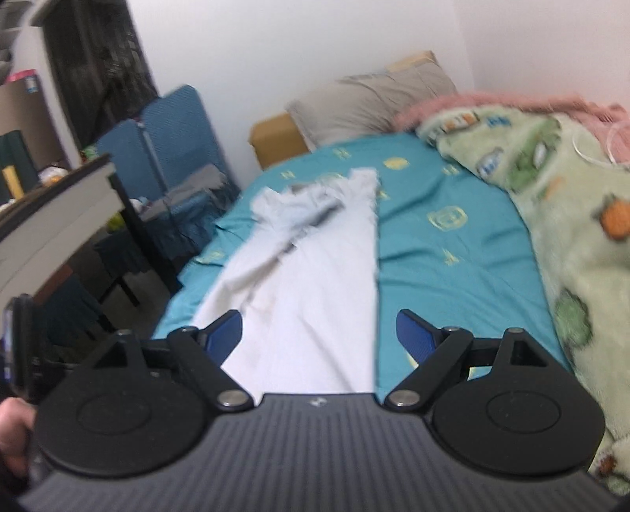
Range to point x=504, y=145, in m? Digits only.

0.533

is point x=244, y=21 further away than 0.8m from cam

yes

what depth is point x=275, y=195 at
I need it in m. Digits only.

0.699

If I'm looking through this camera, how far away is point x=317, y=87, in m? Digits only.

1.144

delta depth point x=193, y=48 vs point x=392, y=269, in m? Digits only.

0.694

